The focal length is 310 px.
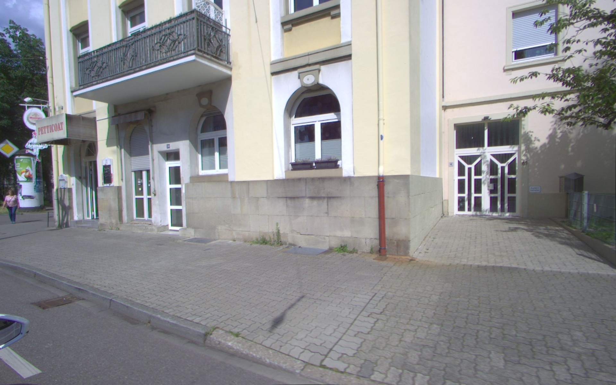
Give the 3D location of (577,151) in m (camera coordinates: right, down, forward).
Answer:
(8.16, -1.36, 9.55)

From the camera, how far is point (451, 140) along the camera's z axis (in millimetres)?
11183

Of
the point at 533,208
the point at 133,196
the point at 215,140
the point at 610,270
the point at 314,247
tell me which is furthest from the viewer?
the point at 133,196

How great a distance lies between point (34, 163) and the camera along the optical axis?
22682mm

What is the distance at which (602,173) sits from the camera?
30.5 feet

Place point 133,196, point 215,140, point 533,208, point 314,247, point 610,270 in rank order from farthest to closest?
point 133,196 → point 533,208 → point 215,140 → point 314,247 → point 610,270

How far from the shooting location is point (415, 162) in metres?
6.38

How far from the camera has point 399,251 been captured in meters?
6.19

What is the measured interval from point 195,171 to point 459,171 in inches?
354

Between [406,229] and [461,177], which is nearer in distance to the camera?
[406,229]

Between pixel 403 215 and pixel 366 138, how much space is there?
1.69m

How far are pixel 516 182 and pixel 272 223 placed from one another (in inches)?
329

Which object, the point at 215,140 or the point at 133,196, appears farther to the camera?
the point at 133,196

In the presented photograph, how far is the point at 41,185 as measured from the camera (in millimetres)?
23089

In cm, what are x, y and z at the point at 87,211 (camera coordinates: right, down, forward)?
(-891, 51, 1271)

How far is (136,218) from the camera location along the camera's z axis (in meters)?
10.9

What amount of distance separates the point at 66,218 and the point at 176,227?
599 centimetres

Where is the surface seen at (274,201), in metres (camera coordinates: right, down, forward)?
(-0.82, 0.07, 7.61)

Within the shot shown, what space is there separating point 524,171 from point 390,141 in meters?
6.67

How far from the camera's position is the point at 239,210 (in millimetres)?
8152

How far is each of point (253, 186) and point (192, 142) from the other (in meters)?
2.75

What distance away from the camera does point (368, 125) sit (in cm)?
647
